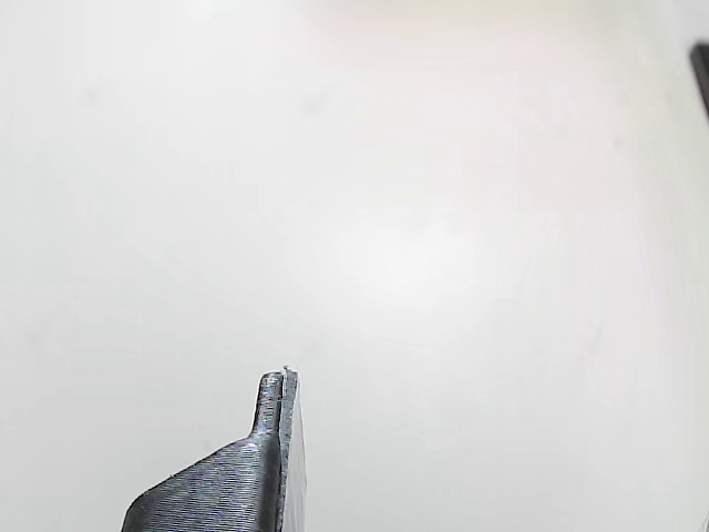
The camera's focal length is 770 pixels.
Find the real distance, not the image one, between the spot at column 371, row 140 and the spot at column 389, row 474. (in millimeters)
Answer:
127
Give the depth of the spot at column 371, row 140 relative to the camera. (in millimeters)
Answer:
289
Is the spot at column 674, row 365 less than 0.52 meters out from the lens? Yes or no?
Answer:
yes
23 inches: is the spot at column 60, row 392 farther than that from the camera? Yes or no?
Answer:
no
